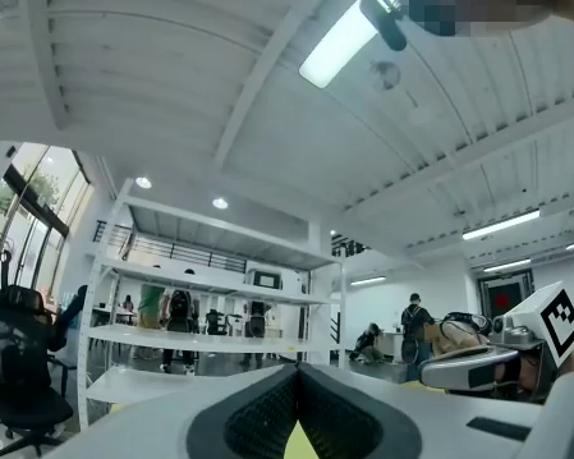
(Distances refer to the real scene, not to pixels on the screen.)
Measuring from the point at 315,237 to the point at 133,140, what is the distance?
7.947ft

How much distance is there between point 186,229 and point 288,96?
4.434 feet

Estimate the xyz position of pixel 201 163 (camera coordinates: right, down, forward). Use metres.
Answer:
(-0.924, -0.750, 2.035)

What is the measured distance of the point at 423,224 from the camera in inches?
114.41

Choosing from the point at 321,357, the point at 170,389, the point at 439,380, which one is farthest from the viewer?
the point at 321,357

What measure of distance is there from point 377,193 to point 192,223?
2.185 m

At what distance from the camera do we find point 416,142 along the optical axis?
65.83 inches

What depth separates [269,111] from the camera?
1634mm

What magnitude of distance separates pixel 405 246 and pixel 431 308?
178.5cm

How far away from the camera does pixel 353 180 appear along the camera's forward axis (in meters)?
2.312

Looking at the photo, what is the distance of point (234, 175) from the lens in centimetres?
218.0

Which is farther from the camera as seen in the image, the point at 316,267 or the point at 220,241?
the point at 316,267

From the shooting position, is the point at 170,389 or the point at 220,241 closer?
the point at 170,389

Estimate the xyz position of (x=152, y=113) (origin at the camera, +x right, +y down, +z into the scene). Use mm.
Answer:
(-1242, -1152, 1553)

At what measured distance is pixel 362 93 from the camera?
1385mm

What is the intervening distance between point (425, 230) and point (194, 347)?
3777 mm

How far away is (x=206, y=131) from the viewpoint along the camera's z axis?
1793 millimetres

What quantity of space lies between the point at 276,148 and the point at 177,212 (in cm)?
123.2

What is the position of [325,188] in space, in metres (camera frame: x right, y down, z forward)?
(0.489, -0.535, 2.501)

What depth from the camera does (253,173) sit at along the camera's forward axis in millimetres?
2323

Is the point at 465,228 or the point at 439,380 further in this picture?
the point at 465,228

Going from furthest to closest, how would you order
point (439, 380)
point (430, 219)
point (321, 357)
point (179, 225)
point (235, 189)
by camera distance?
point (430, 219)
point (235, 189)
point (321, 357)
point (179, 225)
point (439, 380)

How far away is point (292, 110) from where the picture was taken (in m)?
1.609
